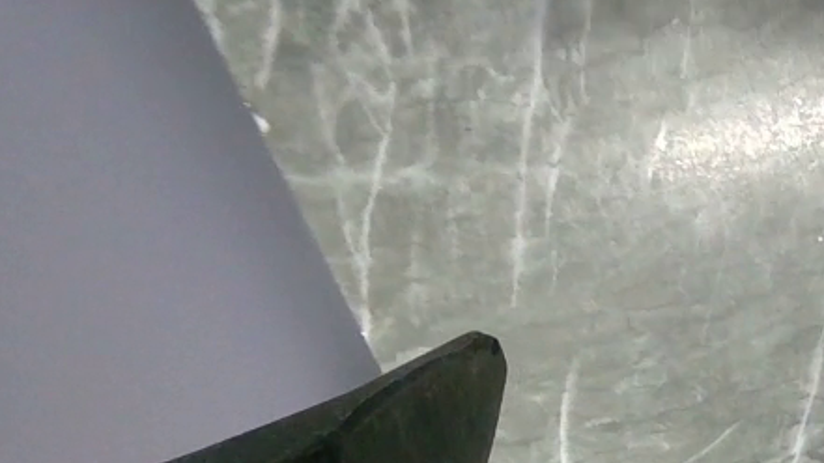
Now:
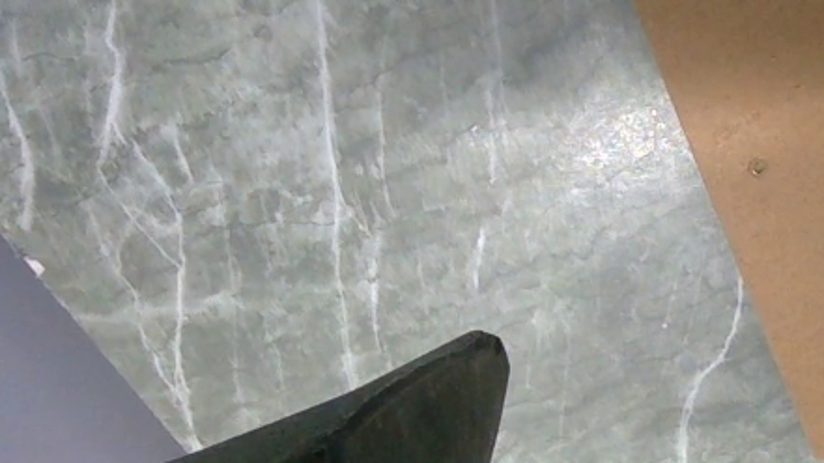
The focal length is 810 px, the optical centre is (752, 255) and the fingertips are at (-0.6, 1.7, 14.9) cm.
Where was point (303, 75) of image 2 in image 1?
out of view
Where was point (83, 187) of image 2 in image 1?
[316, 51]
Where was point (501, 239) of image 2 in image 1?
[680, 135]
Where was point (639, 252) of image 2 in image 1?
[809, 161]
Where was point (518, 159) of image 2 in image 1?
[710, 56]
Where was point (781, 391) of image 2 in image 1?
out of view
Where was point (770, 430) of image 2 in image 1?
out of view
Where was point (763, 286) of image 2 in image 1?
out of view
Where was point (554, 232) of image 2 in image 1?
[731, 132]
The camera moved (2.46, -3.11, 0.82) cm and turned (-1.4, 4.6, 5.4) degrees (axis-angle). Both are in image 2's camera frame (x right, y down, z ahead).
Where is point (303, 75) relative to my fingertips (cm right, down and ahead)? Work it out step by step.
Same point in image 1: out of view, so can't triangulate
Depth ≈ 18.2 cm
Right of the camera = (x - centre x) * depth / focal length = (303 - 752) * 18.2 / 810 = -10.1 cm
Down from the camera = (y - centre y) * depth / focal length = (75 - 255) * 18.2 / 810 = -4.0 cm
From the fingertips = (right, down, depth) - fingertips = (-10.1, -4.0, 18.2) - (-0.6, 1.7, 14.9) = (-9.5, -5.7, 3.3) cm
Between the fingers? no
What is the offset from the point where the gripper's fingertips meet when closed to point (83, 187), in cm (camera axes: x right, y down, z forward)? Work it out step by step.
Same point in image 1: (316, 51)
Lens distortion: small
Without the rotation = (316, 51) rotated by (1.4, -4.6, -5.4) degrees = (206, 67)
Shift in x = 206 - 83 = 123 px
Pixels from centre = 206 - 752 = -546 px
Depth = (focal length * move right - pixels from centre * move ahead) / shift = (810 * 2.46 - (-546) * 0.82) / 123 = (1992.6 - (-447.72)) / 123 = 2440.32 / 123 = 19.8 cm
Right of the camera ≈ -16.6 cm
Down from the camera ≈ -1.7 cm
From the fingertips = (right, down, depth) - fingertips = (-16.6, -1.7, 19.8) - (-0.6, 1.7, 14.9) = (-16.0, -3.4, 4.9) cm
Between the fingers? no
